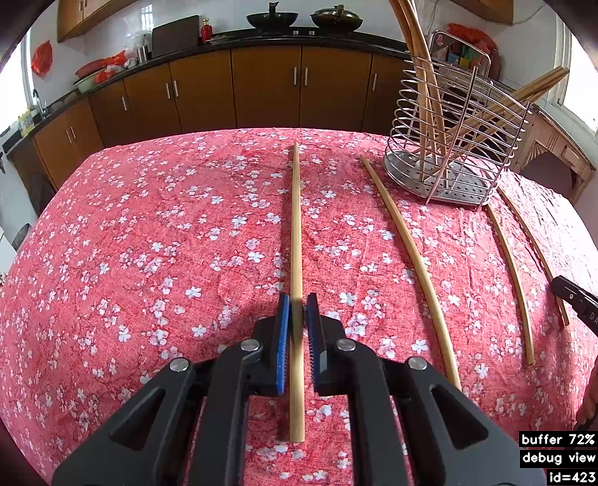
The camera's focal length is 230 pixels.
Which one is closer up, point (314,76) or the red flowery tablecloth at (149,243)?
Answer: The red flowery tablecloth at (149,243)
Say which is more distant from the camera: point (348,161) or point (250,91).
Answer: Point (250,91)
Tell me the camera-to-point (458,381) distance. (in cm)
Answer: 9.2 cm
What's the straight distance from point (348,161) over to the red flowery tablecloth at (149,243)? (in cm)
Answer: 20.6 cm
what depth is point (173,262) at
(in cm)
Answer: 14.5 cm
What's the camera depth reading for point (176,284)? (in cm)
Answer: 13.4 cm
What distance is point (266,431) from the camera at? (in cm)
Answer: 8.4 cm
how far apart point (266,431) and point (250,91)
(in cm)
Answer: 138.1 cm
